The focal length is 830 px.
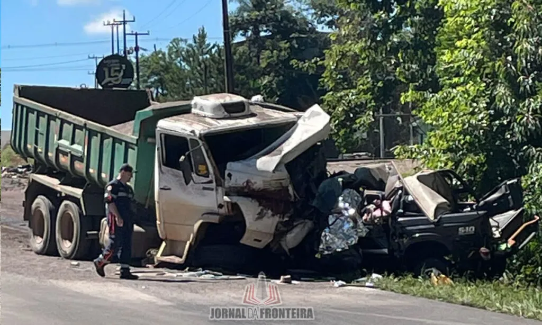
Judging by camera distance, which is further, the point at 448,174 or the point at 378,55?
the point at 378,55

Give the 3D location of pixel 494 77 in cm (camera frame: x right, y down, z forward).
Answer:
(396, -152, 1469)

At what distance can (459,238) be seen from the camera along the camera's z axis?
1200cm

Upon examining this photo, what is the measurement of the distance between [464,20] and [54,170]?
8200 millimetres

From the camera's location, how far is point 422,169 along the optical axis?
1619cm

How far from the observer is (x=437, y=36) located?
727 inches

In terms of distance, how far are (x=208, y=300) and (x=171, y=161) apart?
329cm

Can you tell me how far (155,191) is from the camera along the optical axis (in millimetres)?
13078

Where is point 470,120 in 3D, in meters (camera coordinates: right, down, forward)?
(3.53, -0.73, 14.64)

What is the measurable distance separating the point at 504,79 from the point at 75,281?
307 inches

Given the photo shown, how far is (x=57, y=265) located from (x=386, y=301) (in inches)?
239

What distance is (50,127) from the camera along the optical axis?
1546 centimetres

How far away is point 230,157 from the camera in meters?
12.9

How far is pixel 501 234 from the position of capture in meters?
12.5

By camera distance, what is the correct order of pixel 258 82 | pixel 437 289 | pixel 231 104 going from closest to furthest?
pixel 437 289 < pixel 231 104 < pixel 258 82

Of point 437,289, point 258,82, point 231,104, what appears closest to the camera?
point 437,289

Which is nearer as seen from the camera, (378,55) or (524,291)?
(524,291)

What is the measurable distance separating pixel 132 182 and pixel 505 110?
21.0ft

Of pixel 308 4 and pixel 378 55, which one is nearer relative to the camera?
pixel 378 55

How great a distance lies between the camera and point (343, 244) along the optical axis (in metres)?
12.5

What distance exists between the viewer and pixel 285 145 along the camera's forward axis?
12.5 metres

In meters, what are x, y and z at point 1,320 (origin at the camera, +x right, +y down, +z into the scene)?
(-2.77, 1.62, 8.52)

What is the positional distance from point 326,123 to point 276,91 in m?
33.7
